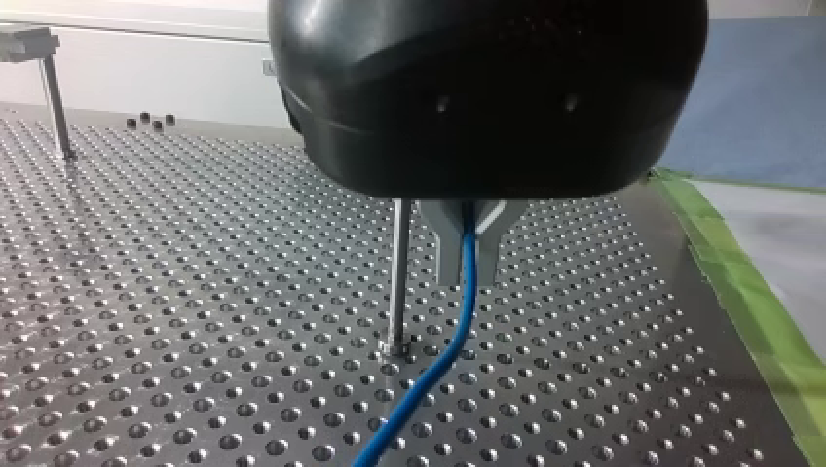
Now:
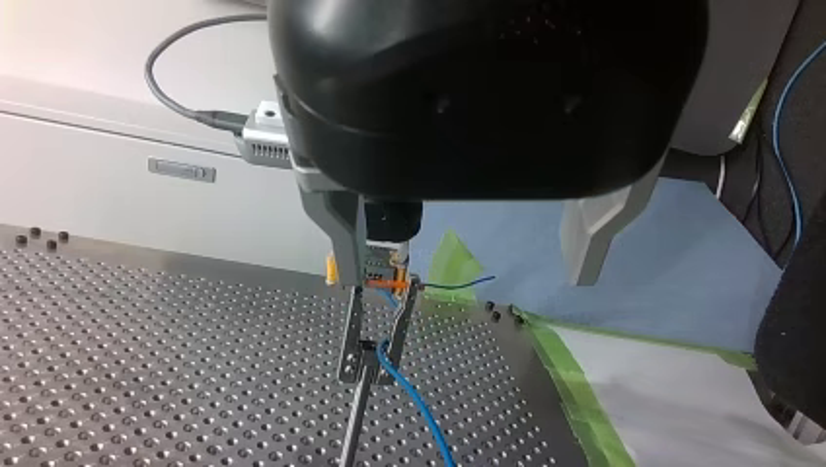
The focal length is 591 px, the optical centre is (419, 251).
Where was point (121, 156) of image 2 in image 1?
[237, 61]
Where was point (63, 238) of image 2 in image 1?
[170, 120]
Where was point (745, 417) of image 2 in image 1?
out of view
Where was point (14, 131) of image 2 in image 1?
[141, 47]
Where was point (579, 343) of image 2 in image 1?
[721, 192]
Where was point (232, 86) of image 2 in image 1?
out of view
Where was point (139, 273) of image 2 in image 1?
[234, 144]
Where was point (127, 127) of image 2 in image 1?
[238, 30]
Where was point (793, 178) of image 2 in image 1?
out of view
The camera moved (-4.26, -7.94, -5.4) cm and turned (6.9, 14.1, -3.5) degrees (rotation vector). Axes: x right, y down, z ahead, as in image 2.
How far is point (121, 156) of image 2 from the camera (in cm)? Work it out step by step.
Same point in image 1: (237, 61)
Lens distortion: small
Corrected for the turn = (237, 61) rotated by (-6.9, -14.1, 3.5) degrees = (82, 105)
Parallax in y = 105 − 156 = -51 px
Pixels from centre = 105 − 251 = -146 px
Depth = (focal length × move down − pixels from centre × move ahead) / parallax = (591 × (-7.94) − (-146) × (-5.4)) / (-51) = (-4692.54 − 788.4) / (-51) = -5480.94 / (-51) = 107.5 cm
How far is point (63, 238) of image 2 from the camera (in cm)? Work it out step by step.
Same point in image 1: (170, 120)
Lens distortion: small
Corrected for the turn = (170, 120) rotated by (-6.9, -14.1, 3.5) degrees = (-9, 158)
Parallax in y = 158 − 238 = -80 px
Pixels from centre = 158 − 251 = -93 px
Depth = (focal length × move down − pixels from centre × move ahead) / parallax = (591 × (-7.94) − (-93) × (-5.4)) / (-80) = (-4692.54 − 502.2) / (-80) = -5194.74 / (-80) = 64.9 cm
